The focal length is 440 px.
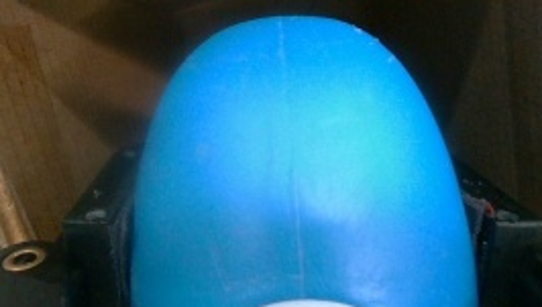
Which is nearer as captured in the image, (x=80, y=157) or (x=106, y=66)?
(x=80, y=157)

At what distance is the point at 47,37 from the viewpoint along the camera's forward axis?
9.1 cm

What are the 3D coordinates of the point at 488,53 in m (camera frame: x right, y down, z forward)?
(0.046, -0.021, 0.098)

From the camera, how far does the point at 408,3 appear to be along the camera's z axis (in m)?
0.145

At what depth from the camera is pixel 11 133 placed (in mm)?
74

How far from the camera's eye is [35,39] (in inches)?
3.40

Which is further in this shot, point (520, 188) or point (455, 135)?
point (455, 135)

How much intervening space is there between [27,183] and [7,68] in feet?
0.070

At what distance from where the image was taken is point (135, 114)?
134 mm

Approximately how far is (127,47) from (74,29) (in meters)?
0.035

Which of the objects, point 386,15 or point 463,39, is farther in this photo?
point 386,15

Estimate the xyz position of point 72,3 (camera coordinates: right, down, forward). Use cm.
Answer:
(-4.9, -3.7, 10.5)

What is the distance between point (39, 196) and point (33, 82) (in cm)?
2.3

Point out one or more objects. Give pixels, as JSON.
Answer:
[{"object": "blue bottle", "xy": [294, 206]}]

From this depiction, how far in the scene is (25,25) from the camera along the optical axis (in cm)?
8.3

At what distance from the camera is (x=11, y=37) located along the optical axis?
0.078 metres

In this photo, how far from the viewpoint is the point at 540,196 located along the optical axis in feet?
0.247

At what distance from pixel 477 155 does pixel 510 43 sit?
0.110 feet
